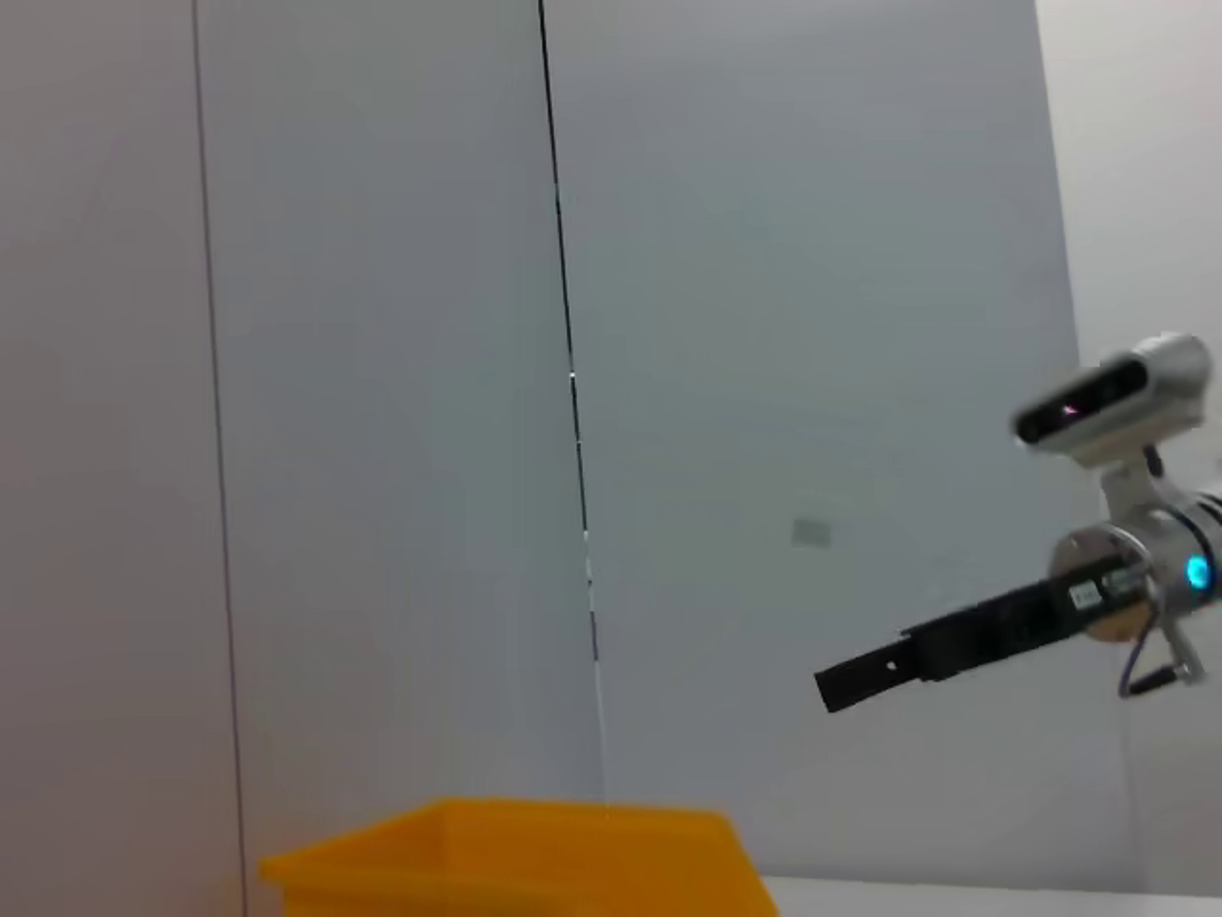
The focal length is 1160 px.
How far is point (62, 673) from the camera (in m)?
0.547
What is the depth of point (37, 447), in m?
0.549
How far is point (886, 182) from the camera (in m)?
0.899
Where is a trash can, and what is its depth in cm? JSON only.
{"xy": [518, 862], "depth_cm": 63.9}
